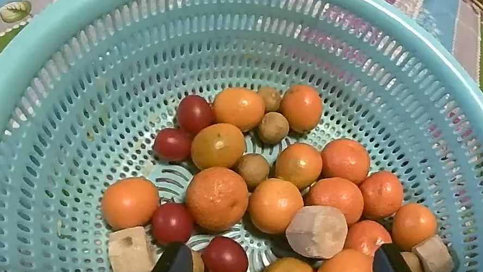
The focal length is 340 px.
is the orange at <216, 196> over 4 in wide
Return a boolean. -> false
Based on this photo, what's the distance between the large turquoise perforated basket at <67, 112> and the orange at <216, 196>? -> 4 in
